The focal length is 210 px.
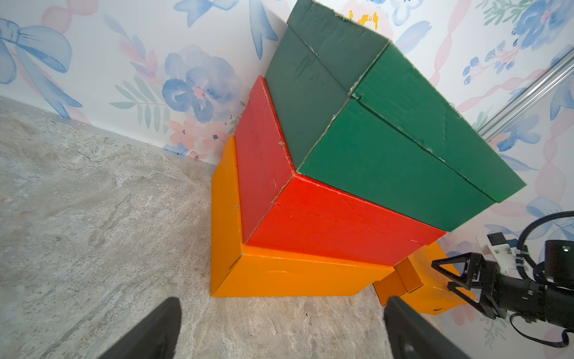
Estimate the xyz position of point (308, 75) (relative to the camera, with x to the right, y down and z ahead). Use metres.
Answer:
(0.023, -0.103, 0.228)

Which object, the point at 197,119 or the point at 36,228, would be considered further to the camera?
the point at 197,119

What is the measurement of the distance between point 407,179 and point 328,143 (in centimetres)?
11.8

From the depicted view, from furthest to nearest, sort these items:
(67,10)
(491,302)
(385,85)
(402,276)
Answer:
(402,276)
(491,302)
(67,10)
(385,85)

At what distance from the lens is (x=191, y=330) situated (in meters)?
0.274

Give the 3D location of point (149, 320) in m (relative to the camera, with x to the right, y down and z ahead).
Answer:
(-0.049, 0.047, 0.075)

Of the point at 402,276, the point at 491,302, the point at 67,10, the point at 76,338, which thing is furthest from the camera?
the point at 402,276

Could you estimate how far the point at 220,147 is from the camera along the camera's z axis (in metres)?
0.515

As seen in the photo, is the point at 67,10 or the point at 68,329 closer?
the point at 68,329

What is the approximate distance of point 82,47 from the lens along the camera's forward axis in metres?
0.346

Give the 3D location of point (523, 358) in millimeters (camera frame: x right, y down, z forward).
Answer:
(587, 414, 529)

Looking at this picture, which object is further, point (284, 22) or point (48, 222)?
point (284, 22)

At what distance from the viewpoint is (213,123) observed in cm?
47.6

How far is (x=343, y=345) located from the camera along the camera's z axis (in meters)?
0.378

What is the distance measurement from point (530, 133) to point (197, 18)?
0.885 meters

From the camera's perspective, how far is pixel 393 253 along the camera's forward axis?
1.233 feet

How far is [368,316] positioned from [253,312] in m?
0.272

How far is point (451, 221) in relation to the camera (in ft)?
1.101

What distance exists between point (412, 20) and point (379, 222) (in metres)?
0.412

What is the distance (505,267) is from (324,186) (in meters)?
0.459

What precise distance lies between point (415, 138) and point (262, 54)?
0.332 metres

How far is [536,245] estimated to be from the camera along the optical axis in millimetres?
557

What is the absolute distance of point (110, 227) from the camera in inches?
11.96
